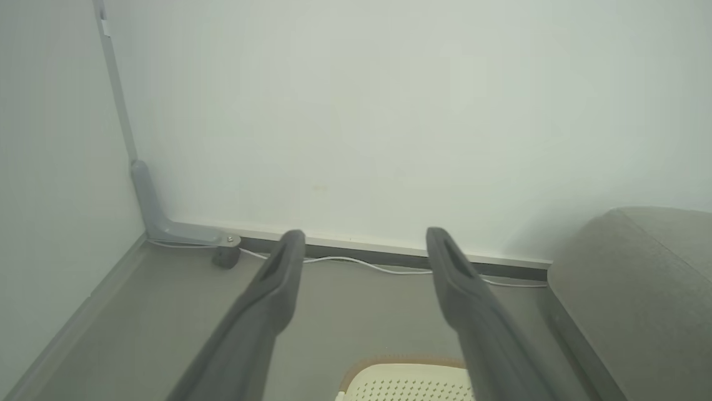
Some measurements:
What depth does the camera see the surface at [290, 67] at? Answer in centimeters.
59.5
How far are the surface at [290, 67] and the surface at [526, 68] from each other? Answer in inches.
18.0
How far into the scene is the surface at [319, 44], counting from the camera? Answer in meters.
0.573
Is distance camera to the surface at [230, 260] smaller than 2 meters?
Yes
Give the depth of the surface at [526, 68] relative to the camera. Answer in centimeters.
58.3
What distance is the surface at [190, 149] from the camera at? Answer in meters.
0.689
